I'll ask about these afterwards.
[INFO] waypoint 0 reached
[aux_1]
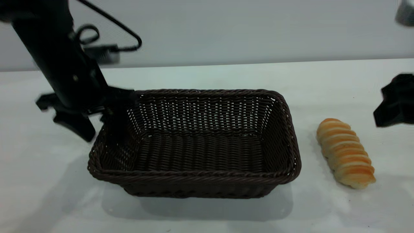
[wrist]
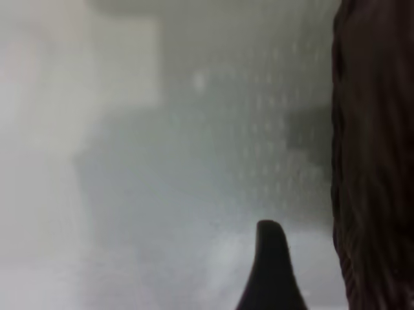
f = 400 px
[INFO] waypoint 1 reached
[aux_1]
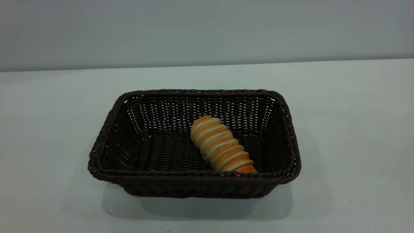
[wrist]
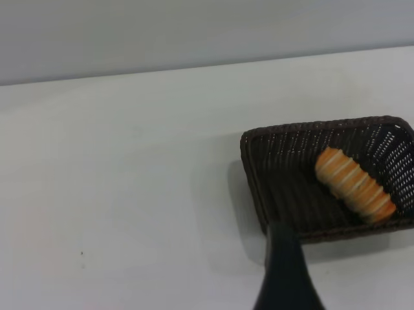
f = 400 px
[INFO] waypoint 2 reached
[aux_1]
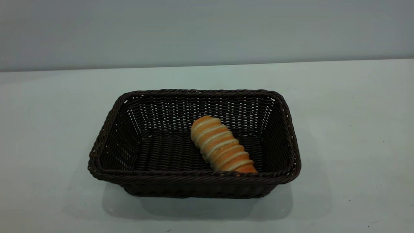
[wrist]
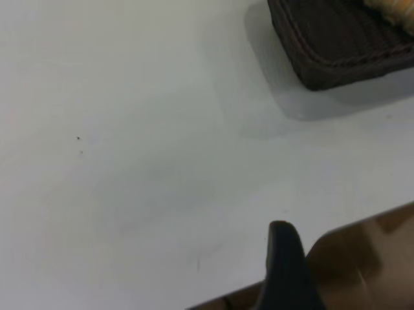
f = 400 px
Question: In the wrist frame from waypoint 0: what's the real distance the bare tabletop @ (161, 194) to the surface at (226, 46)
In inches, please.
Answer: Estimated: 3.1 inches.

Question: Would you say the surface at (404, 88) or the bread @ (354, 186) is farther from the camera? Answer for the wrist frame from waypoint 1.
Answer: The surface at (404, 88) is the farther one.

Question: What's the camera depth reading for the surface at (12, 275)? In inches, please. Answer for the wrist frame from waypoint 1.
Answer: 22.4 inches, roughly.

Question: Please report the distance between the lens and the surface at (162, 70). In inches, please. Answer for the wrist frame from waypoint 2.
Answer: It's 20.6 inches away.

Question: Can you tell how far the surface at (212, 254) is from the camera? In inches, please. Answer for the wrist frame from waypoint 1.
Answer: Somewhere near 24.1 inches.

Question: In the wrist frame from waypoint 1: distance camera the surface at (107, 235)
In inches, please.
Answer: The surface at (107, 235) sits about 24.2 inches away.

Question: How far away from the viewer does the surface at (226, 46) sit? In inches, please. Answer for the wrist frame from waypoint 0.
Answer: I'd say 7.2 inches.

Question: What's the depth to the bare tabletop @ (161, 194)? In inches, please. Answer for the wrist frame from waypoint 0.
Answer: I'd estimate 7.9 inches.

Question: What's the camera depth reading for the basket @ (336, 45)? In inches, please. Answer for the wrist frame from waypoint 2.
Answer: It's about 20.3 inches away.

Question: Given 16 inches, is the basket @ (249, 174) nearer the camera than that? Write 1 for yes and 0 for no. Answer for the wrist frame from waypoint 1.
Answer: 0

